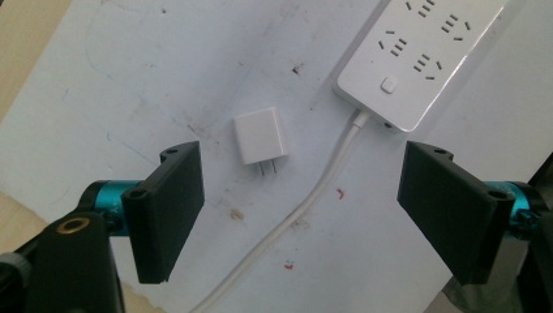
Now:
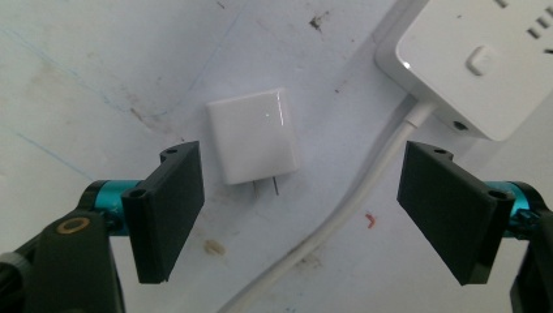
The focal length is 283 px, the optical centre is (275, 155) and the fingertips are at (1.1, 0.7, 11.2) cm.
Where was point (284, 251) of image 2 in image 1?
[284, 216]
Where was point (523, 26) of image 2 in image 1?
[410, 65]
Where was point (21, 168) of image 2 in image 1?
[122, 164]
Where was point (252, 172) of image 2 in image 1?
[259, 158]
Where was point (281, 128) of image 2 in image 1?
[275, 130]
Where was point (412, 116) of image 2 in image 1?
[357, 121]
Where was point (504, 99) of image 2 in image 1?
[407, 106]
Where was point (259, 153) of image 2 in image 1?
[263, 145]
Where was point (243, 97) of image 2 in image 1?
[253, 113]
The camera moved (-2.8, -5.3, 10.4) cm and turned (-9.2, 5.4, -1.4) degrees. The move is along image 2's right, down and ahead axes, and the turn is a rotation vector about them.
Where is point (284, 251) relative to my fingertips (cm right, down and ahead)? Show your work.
Same point in image 1: (284, 216)
Lens distortion: small
Without the rotation = (284, 216) rotated by (9.2, -5.4, 1.4) degrees = (256, 170)
Shift in y = 170 - 251 = -81 px
Pixels from centre = 170 - 155 = 15 px
Depth = (focal length * move down - pixels from centre * move ahead) / shift = (283 * (-5.3) - 15 * 10.4) / (-81) = (-1499.9 - 156) / (-81) = -1655.9 / (-81) = 20.4 cm
Right of the camera = (x - centre x) * depth / focal length = (284 - 275) * 20.4 / 283 = 0.6 cm
Down from the camera = (y - centre y) * depth / focal length = (251 - 155) * 20.4 / 283 = 6.9 cm
From the fingertips = (right, down, depth) - fingertips = (0.6, 6.9, 20.4) - (1.1, 0.7, 11.2) = (-0.5, 6.2, 9.2) cm
Between the fingers? no
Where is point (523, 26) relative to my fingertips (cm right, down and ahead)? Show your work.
Same point in image 1: (410, 65)
Lens distortion: small
Without the rotation = (410, 65) rotated by (9.2, -5.4, 1.4) degrees = (389, 20)
Shift in x = 389 - 523 = -134 px
Pixels from centre = 389 - 275 = 114 px
Depth = (focal length * move right - pixels from centre * move ahead) / shift = (283 * (-2.8) - 114 * 10.4) / (-134) = (-792.4 - 1185.6) / (-134) = -1978 / (-134) = 14.8 cm
Right of the camera = (x - centre x) * depth / focal length = (523 - 275) * 14.8 / 283 = 13.0 cm
Down from the camera = (y - centre y) * depth / focal length = (26 - 155) * 14.8 / 283 = -6.7 cm
From the fingertips = (right, down, depth) - fingertips = (13.0, -6.7, 14.8) - (1.1, 0.7, 11.2) = (11.9, -7.4, 3.6) cm
Between the fingers? no
